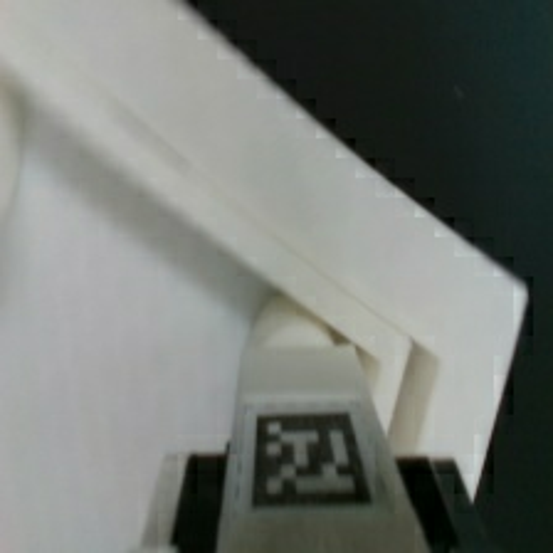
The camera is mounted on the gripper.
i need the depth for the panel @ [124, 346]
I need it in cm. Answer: 13.7cm
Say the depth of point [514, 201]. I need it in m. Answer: 0.139m
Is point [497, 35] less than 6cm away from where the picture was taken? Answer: nope
